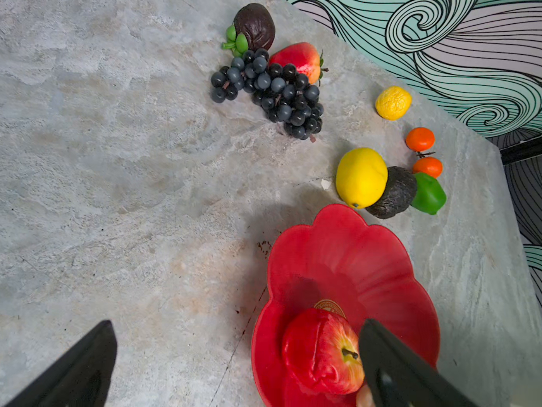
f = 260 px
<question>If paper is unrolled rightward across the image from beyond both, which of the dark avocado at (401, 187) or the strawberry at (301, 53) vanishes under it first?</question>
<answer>The strawberry.</answer>
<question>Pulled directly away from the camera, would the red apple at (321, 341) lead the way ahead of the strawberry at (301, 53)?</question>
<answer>No.</answer>
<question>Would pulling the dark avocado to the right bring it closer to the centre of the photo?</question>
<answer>No.</answer>
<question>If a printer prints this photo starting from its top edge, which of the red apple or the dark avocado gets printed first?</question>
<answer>The dark avocado.</answer>
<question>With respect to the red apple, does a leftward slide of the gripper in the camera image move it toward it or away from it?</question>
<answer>Away from it.</answer>
